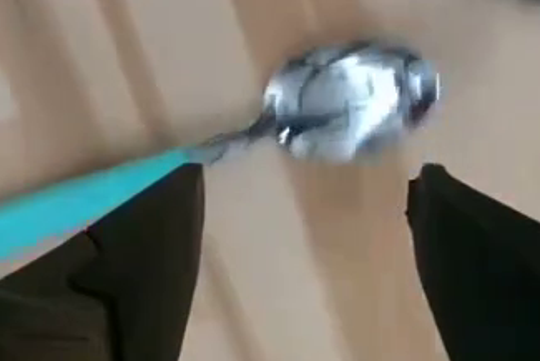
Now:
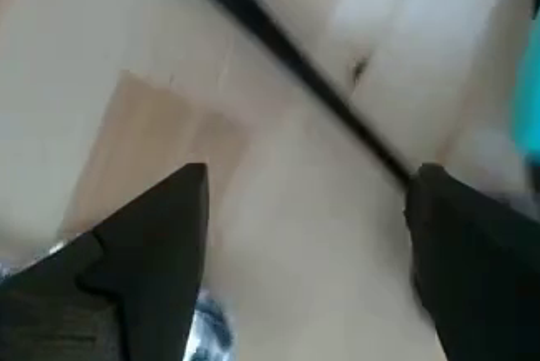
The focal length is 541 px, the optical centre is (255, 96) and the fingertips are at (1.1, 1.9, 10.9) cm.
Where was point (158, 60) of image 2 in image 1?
out of view
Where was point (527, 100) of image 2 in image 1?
out of view
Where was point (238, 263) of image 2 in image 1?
[404, 13]
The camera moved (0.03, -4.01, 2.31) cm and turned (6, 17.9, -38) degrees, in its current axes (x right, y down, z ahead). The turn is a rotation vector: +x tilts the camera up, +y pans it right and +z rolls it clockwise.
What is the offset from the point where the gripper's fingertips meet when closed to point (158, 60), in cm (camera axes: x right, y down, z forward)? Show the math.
In image 1: out of view, so can't triangulate
Estimated depth ≈ 13.9 cm
Right of the camera = (x − centre x) × depth / focal length = (158 − 255) × 13.9 / 541 = -2.5 cm
Down from the camera = (y − centre y) × depth / focal length = (60 − 96) × 13.9 / 541 = -0.9 cm
From the fingertips = (right, down, depth) − fingertips = (-2.5, -0.9, 13.9) − (1.1, 1.9, 10.9) = (-3.6, -2.8, 3.0) cm
Between the fingers? no
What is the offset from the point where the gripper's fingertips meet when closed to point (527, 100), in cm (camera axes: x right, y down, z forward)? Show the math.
In image 1: out of view, so can't triangulate
Estimated depth ≈ 12.5 cm
Right of the camera = (x − centre x) × depth / focal length = (527 − 255) × 12.5 / 541 = 6.3 cm
Down from the camera = (y − centre y) × depth / focal length = (100 − 96) × 12.5 / 541 = 0.1 cm
From the fingertips = (right, down, depth) − fingertips = (6.3, 0.1, 12.5) − (1.1, 1.9, 10.9) = (5.2, -1.8, 1.6) cm
Between the fingers? no
